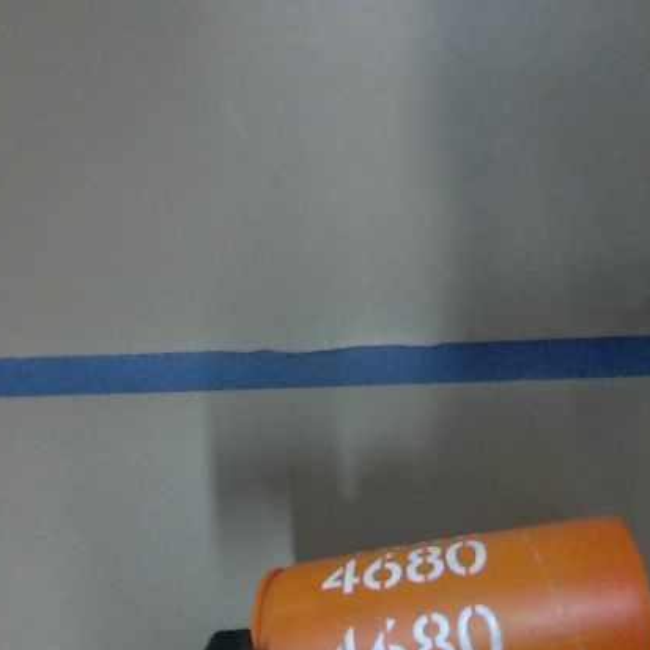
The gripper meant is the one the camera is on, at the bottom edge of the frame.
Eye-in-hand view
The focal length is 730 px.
need to line up on the plain orange cylinder, how much each way
Measure in cm. A rough figure will do. Say it as you would aloud.
right by one centimetre, up by one centimetre
